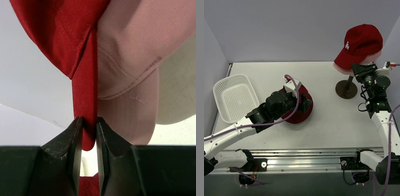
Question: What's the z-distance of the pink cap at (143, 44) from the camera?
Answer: Approx. 10.4 cm

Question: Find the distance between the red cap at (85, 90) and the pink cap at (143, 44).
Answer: Approx. 5.3 cm

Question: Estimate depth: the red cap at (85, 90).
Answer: Approx. 12.6 cm

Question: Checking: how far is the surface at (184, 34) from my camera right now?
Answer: Approx. 9.5 cm

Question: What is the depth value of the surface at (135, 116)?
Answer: Approx. 15.0 cm

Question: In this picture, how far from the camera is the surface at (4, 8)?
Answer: Approx. 46.3 cm

